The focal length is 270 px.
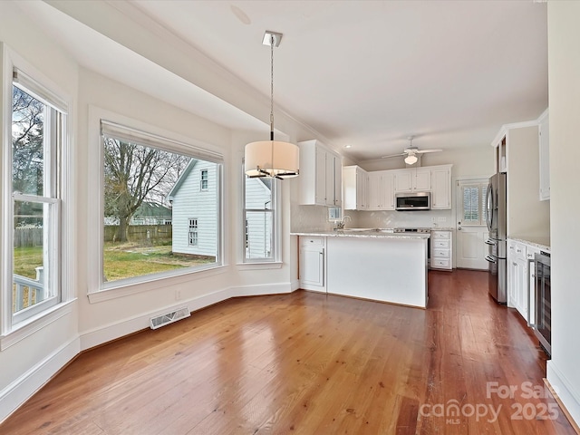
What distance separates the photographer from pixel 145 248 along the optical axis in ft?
10.1

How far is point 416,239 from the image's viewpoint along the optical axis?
11.8ft

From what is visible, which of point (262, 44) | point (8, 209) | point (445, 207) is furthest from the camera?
point (445, 207)

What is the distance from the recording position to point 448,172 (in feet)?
20.4

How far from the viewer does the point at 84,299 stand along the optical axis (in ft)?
7.95

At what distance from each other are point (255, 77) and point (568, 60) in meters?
2.62

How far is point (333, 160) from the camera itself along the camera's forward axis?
5008 millimetres

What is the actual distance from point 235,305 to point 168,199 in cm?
164

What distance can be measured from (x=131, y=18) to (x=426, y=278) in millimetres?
4103

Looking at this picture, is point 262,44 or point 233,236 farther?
point 233,236

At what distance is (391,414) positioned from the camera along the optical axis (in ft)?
5.33

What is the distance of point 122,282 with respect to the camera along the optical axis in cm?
276

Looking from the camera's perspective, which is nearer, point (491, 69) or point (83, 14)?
point (83, 14)

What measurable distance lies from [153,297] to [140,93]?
217 cm

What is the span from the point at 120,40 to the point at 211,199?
210 cm

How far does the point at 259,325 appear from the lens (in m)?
3.01

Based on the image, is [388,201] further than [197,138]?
Yes

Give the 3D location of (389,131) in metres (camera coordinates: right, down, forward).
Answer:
(1.81, -1.56, 4.99)

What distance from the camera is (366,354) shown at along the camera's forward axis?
93.1 inches

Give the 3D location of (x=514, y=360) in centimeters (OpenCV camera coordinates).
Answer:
(184, 117, 224)

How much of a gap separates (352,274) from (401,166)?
4.17 meters

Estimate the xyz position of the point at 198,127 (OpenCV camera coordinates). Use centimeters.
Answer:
(-117, -116, 352)

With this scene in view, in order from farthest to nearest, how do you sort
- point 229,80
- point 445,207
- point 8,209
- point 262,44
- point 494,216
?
point 445,207 → point 494,216 → point 229,80 → point 262,44 → point 8,209
